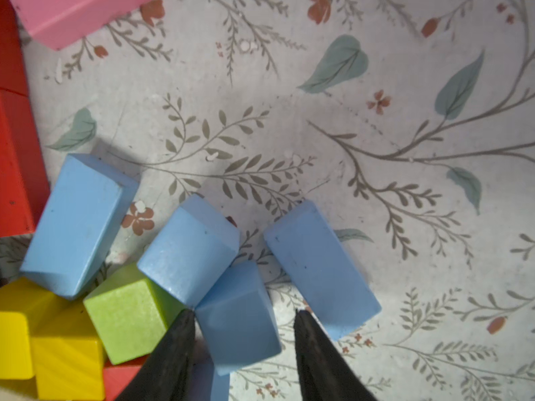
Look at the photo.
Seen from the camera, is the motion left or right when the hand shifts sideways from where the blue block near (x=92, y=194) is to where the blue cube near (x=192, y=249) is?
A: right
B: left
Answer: A
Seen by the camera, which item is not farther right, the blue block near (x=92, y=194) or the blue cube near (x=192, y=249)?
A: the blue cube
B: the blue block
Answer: B
